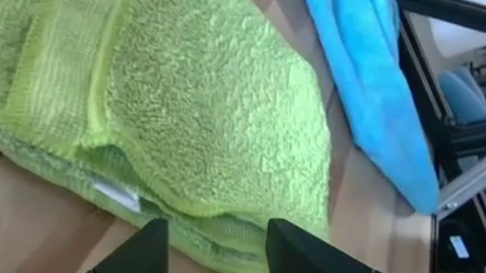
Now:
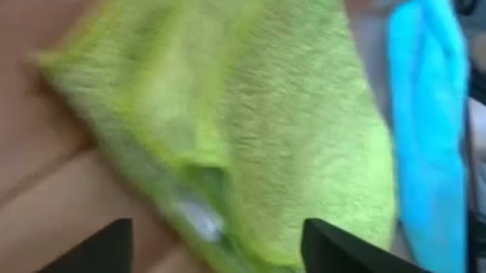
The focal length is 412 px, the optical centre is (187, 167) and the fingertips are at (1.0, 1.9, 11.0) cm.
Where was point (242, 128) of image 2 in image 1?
[143, 102]
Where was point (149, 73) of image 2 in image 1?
[26, 79]
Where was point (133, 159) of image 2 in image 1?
[35, 158]
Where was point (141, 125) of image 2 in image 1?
[28, 127]
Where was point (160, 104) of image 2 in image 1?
[44, 104]
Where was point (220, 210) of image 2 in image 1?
[133, 180]
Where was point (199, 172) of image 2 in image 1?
[97, 153]
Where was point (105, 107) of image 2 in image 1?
out of view
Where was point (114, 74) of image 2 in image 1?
out of view
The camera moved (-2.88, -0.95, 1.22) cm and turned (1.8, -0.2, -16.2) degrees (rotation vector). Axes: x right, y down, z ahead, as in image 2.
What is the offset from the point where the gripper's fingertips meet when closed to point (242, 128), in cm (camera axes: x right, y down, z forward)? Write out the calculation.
Same point in image 1: (143, 102)
Lens distortion: small
Corrected for the turn = (143, 102) rotated by (-1.8, 0.2, 16.2) degrees = (163, 106)
Shift in x = 163 - 242 = -79 px
Pixels from centre = 163 - 187 = -24 px
Depth = (focal length * move right - pixels from centre * move ahead) / shift = (412 * (-2.88) - (-24) * 1.22) / (-79) = (-1186.56 - (-29.28)) / (-79) = -1157.28 / (-79) = 14.6 cm
Right of the camera = (x - centre x) * depth / focal length = (242 - 187) * 14.6 / 412 = 1.9 cm
Down from the camera = (y - centre y) * depth / focal length = (128 - 167) * 14.6 / 412 = -1.4 cm
Offset = (right, down, depth) - fingertips = (1.9, -1.4, 14.6) - (1.0, 1.9, 11.0) = (0.9, -3.3, 3.6) cm
Would closing now pinch that exact spot? no
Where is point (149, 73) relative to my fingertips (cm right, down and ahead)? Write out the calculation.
Same point in image 1: (26, 79)
Lens distortion: small
Corrected for the turn = (26, 79) rotated by (-1.8, 0.2, 16.2) degrees = (58, 52)
Shift in x = 58 - 149 = -91 px
Pixels from centre = 58 - 187 = -129 px
Depth = (focal length * move right - pixels from centre * move ahead) / shift = (412 * (-2.88) - (-129) * 1.22) / (-91) = (-1186.56 - (-157.38)) / (-91) = -1029.18 / (-91) = 11.3 cm
Right of the camera = (x - centre x) * depth / focal length = (149 - 187) * 11.3 / 412 = -1.0 cm
Down from the camera = (y - centre y) * depth / focal length = (73 - 167) * 11.3 / 412 = -2.6 cm
Offset = (right, down, depth) - fingertips = (-1.0, -2.6, 11.3) - (1.0, 1.9, 11.0) = (-2.0, -4.5, 0.3) cm
Would closing now pinch that exact spot? no
